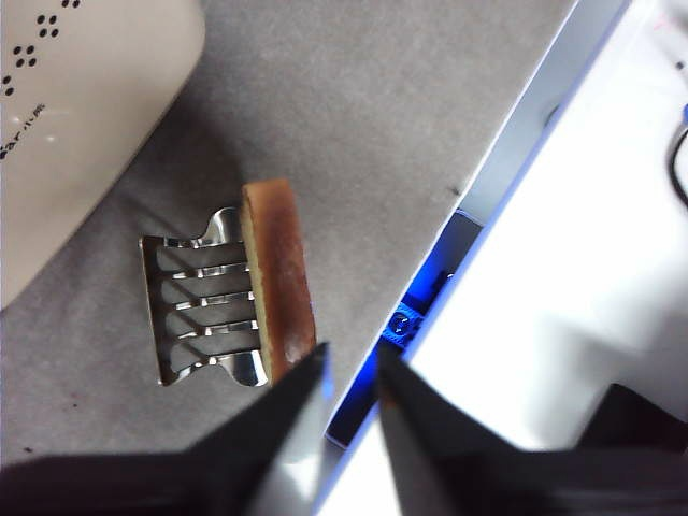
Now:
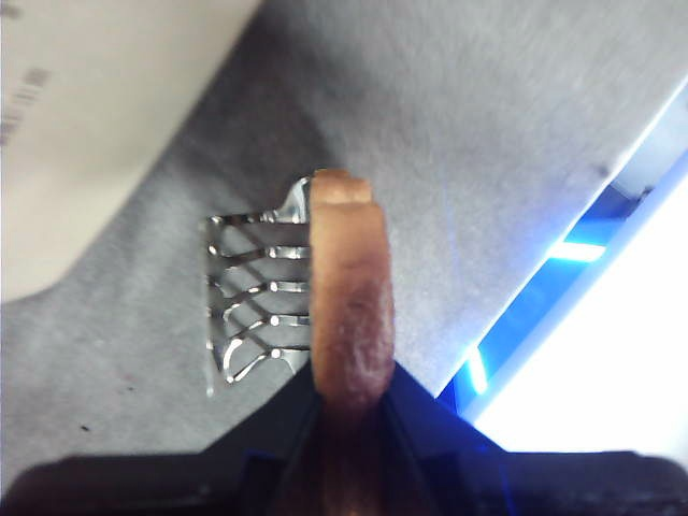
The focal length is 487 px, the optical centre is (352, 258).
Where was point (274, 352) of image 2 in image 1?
[211, 359]
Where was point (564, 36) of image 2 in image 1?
[416, 98]
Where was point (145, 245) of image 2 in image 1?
[90, 271]
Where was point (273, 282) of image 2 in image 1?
[203, 298]
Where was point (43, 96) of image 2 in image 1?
[38, 124]
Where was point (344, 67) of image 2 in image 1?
[258, 122]
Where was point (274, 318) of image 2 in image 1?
[208, 330]
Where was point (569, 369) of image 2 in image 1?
[451, 345]
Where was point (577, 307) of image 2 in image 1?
[451, 296]
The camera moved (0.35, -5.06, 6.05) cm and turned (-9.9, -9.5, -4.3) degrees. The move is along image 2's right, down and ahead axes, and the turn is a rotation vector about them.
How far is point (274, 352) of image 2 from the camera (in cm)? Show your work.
Match in image 1: (211, 359)
Lens distortion: small
Without the rotation = (211, 359) rotated by (9.9, 9.5, 4.3) degrees = (293, 264)
Disparity in y = 264 − 352 = -88 px
Pixels from centre = 264 − 258 = 6 px
Depth = (focal length × move down − pixels from centre × move ahead) ÷ disparity = (487 × (-5.06) − 6 × 6.05) ÷ (-88) = (-2464.22 − 36.3) ÷ (-88) = -2500.52 ÷ (-88) = 28.4 cm
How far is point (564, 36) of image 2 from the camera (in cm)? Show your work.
Match in image 1: (416, 98)
Lens distortion: small
Without the rotation = (416, 98) rotated by (9.9, 9.5, 4.3) degrees = (526, -2)
Disparity in x = 526 − 564 = -38 px
Pixels from centre = 526 − 352 = 174 px
Depth = (focal length × move right − pixels from centre × move ahead) ÷ disparity = (487 × 0.35 − 174 × 6.05) ÷ (-38) = (170.45 − 1052.7) ÷ (-38) = -882.25 ÷ (-38) = 23.2 cm
